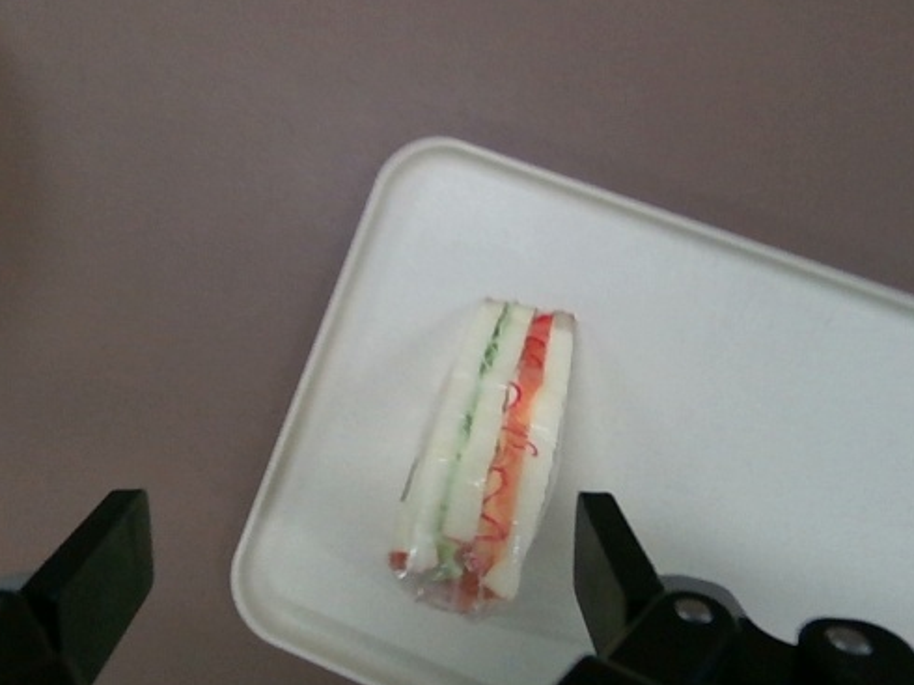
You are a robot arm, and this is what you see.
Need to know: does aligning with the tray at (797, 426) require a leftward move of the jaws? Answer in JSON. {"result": false}
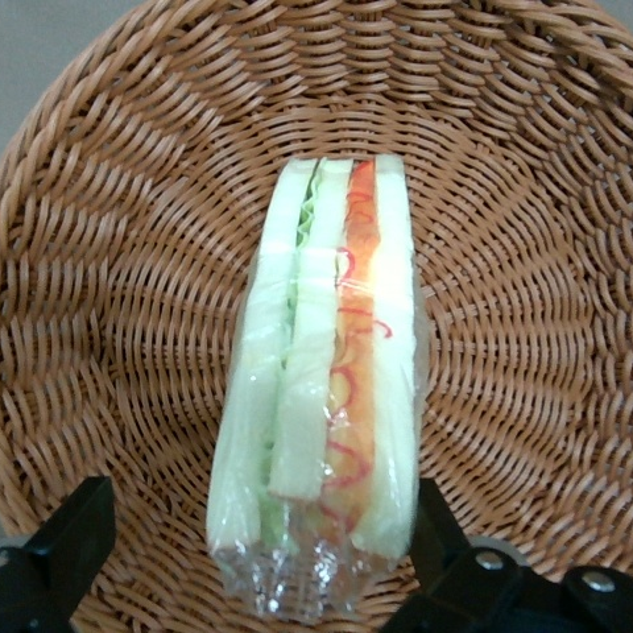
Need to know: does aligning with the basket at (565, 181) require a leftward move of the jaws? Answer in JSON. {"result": false}
